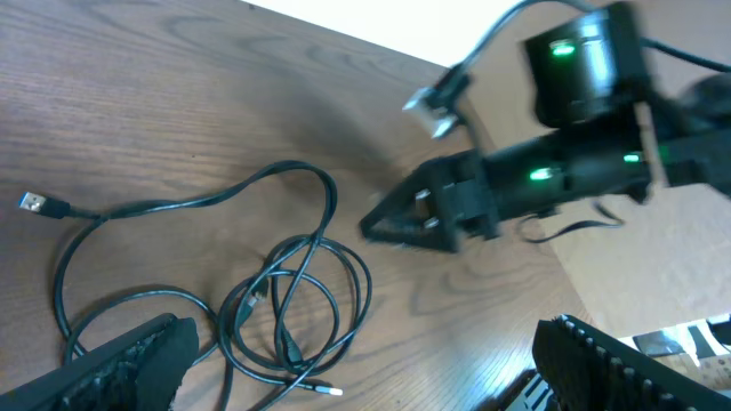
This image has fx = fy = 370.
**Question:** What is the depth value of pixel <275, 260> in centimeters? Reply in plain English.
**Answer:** Looks like 42.1 centimetres.

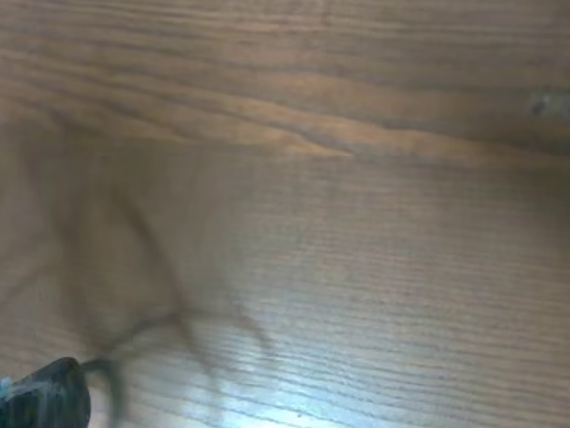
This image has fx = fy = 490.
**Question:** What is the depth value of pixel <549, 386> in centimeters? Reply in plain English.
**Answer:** Looks like 25.1 centimetres.

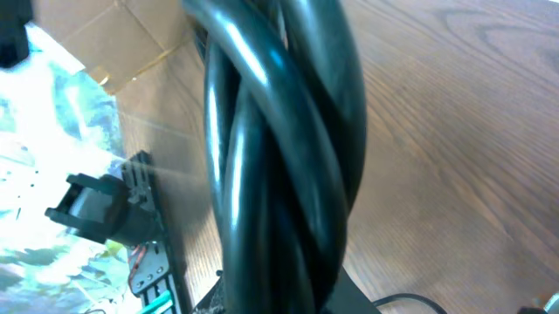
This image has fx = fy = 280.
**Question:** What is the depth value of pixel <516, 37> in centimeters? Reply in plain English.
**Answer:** Looks like 44.0 centimetres.

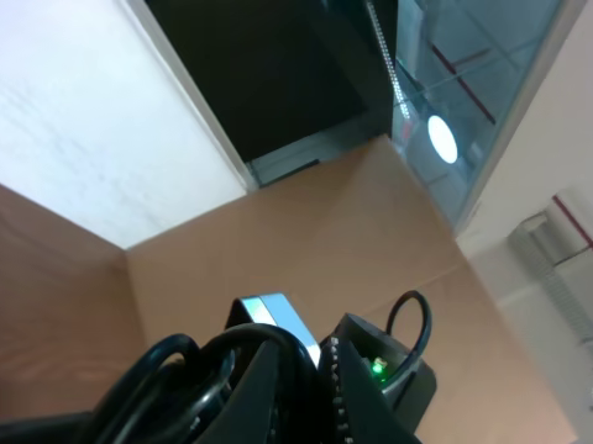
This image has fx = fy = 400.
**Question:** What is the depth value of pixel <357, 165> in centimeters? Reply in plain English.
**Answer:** Looks like 105.2 centimetres.

